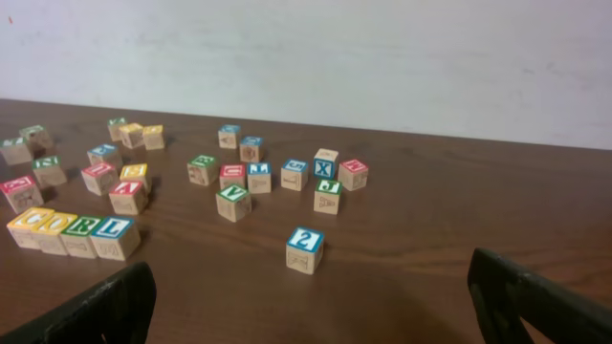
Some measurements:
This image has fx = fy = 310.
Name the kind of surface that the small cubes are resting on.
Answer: A dark brown wooden tabletop
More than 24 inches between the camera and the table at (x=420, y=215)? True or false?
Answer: false
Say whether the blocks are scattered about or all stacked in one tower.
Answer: The blocks are scattered about, with some sitting side by side.
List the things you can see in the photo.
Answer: Letter and number blocks, a dark tabletop, a pale wall, black gripper fingers
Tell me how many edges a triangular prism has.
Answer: A triangular prism has nine edges.
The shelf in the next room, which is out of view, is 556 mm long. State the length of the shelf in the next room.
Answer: The shelf in the next room is 556 mm long.
